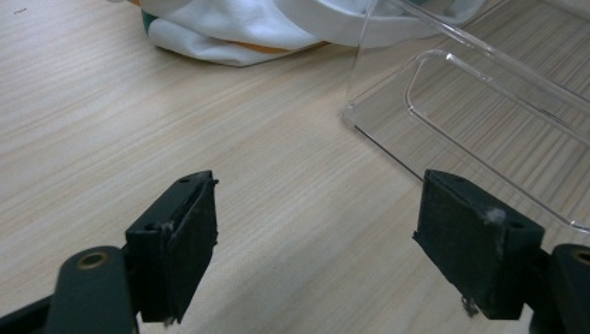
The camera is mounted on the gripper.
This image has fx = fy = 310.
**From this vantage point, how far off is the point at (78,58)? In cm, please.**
20.4 cm

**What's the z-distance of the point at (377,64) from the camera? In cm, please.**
21.1 cm

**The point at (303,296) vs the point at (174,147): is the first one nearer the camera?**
yes

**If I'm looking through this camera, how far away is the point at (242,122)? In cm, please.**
18.2 cm

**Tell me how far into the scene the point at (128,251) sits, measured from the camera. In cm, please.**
6.7 cm

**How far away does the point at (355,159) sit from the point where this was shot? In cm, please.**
17.2 cm

